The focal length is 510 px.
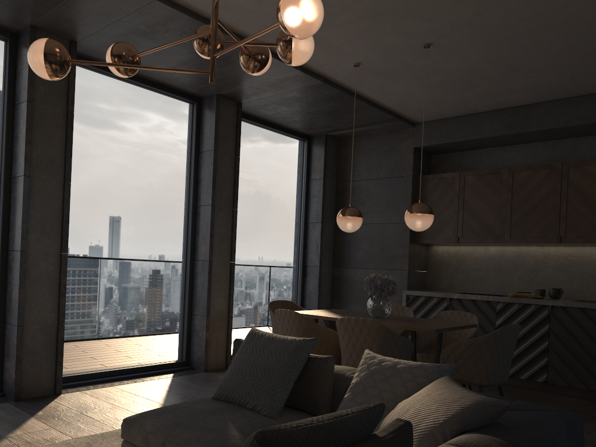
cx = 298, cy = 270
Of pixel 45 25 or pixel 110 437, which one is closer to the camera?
pixel 110 437

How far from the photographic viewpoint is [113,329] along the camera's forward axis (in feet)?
16.6

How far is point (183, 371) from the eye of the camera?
5.57 meters

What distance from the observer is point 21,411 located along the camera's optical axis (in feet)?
12.7

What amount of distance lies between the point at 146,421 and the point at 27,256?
226 cm

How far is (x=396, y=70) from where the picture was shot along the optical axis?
4800 millimetres

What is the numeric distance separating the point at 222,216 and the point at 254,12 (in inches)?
92.1

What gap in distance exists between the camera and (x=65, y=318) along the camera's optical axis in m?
4.69

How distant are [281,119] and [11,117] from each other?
10.2 ft

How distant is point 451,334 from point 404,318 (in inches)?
24.9

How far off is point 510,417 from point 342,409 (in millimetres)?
789

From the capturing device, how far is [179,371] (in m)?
5.52

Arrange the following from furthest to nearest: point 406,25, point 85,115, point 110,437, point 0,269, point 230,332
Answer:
point 230,332, point 85,115, point 0,269, point 406,25, point 110,437

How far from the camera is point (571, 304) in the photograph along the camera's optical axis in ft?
16.9

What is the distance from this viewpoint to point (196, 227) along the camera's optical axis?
569 cm

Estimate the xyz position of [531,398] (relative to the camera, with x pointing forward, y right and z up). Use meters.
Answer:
(5.01, 2.28, -1.25)

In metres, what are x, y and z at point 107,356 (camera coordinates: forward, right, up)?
(5.01, -1.86, -0.84)

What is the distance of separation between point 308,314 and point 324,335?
0.54 meters

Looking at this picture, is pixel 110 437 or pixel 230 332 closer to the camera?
pixel 110 437

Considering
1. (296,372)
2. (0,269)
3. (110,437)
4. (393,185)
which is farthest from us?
(393,185)

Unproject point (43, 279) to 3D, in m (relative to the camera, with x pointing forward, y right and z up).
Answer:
(4.27, -2.11, -0.08)

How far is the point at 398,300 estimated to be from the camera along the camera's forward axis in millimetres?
6553

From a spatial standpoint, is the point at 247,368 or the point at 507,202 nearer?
the point at 247,368
